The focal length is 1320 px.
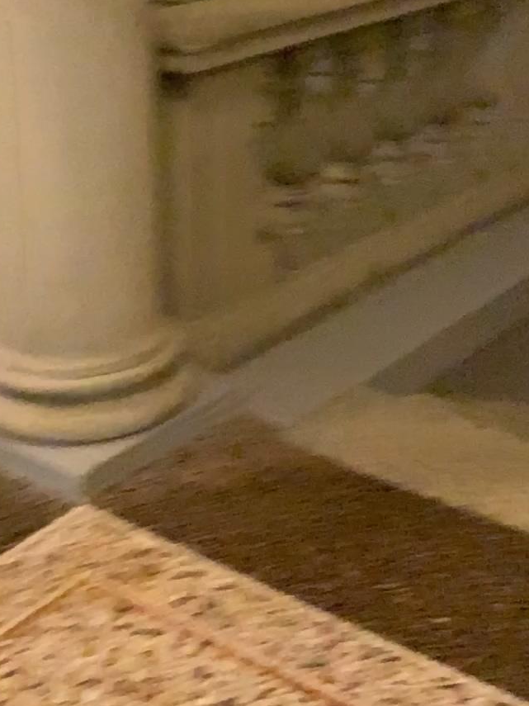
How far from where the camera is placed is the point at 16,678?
229cm

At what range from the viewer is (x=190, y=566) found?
258 centimetres

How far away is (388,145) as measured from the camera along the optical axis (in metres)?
3.82

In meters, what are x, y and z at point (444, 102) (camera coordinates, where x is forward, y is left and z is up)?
(3.96, -0.55, 0.76)

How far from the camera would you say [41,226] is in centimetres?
276

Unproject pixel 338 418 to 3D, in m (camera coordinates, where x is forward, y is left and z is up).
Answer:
(3.11, -0.17, -0.15)

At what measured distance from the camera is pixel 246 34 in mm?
3056

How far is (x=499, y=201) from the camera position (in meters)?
4.33

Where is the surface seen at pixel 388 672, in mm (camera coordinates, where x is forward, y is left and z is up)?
(2302, -207, -529)

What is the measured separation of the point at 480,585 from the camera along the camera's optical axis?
2523 mm

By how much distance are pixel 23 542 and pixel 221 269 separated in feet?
2.96

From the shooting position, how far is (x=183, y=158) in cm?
303

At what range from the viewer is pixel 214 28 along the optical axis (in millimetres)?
2961
